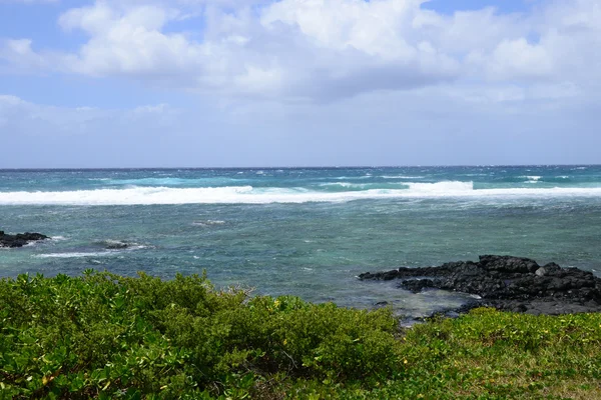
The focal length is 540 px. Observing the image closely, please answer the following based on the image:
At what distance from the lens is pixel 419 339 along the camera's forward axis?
294 inches

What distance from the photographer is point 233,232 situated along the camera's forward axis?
861 inches

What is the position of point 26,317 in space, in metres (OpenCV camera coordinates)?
(-2.54, 1.09, 5.04)

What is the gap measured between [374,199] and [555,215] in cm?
1480

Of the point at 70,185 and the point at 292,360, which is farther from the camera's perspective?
the point at 70,185

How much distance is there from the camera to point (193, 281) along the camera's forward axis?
6.29 meters

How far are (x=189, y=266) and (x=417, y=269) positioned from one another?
20.2 feet

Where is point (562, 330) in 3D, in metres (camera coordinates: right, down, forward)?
(3.57, 1.78, 7.42)

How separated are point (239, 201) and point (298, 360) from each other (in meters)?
34.0

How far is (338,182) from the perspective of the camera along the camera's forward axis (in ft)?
209

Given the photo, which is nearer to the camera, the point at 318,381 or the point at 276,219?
the point at 318,381

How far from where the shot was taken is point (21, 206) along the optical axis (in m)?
36.9

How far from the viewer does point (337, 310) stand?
21.5 feet

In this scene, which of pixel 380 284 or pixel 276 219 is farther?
pixel 276 219

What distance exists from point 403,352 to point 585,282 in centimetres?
767

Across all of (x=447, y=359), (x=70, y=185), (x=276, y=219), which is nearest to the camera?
(x=447, y=359)

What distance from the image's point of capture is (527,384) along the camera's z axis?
565 cm

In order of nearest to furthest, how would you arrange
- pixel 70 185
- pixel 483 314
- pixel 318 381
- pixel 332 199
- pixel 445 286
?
1. pixel 318 381
2. pixel 483 314
3. pixel 445 286
4. pixel 332 199
5. pixel 70 185

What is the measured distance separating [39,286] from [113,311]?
1164mm

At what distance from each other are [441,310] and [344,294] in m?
2.13

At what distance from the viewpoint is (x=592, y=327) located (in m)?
7.41

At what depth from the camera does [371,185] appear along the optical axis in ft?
183

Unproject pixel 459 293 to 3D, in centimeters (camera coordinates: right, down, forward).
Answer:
(359, 212, 1234)
